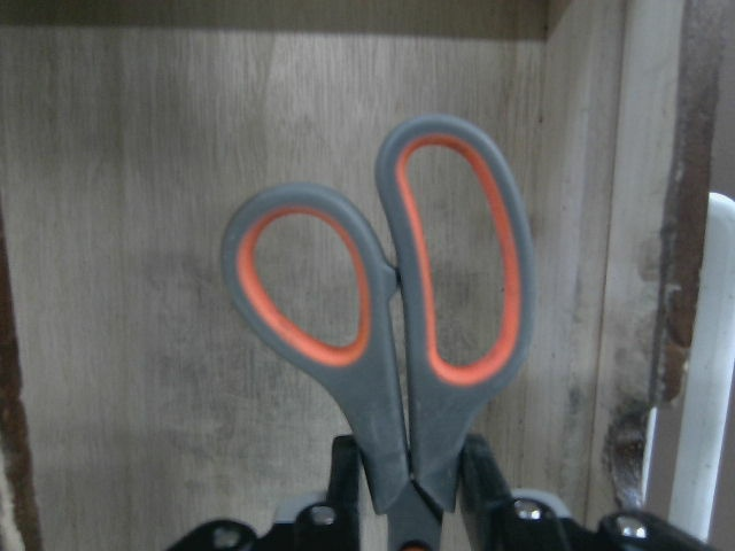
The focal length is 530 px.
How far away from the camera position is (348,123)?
7.61 inches

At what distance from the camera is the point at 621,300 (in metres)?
0.169

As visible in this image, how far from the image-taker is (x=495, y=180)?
0.461ft

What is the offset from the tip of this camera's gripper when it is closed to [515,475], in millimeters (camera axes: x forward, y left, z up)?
(60, -48, -24)

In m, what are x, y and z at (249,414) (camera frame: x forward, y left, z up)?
(0.210, 0.047, -0.054)

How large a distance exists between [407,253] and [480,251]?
72 millimetres

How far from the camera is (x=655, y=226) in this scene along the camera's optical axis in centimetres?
15.7

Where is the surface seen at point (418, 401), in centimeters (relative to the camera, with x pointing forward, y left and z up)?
(14.2, -1.3, -3.3)

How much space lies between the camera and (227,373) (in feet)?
0.678

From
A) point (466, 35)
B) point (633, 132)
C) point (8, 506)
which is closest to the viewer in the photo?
point (8, 506)

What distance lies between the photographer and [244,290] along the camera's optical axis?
0.139 metres

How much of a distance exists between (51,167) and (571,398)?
204mm

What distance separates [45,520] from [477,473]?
18.3 cm

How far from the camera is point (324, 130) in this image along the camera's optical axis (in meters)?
0.193

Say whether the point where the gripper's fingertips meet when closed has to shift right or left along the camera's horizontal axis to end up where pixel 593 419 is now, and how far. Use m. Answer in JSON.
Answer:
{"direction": "right", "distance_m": 0.062}

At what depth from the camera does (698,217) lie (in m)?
0.148

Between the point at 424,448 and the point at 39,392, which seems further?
the point at 39,392

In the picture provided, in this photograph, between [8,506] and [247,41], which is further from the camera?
[247,41]

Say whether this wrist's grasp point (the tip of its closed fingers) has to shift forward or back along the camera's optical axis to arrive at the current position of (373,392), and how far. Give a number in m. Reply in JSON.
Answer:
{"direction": "back", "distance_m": 0.019}

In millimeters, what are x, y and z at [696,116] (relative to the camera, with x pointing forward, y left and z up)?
(146, -90, 44)

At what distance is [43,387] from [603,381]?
0.204m

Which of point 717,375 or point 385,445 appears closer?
point 385,445

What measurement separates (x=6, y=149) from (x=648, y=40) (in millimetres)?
217

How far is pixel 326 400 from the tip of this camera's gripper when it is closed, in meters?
0.059

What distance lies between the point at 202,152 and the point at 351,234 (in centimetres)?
8.6

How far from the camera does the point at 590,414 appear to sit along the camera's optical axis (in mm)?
179

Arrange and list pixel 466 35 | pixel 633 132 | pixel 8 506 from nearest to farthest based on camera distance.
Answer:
pixel 8 506 < pixel 633 132 < pixel 466 35
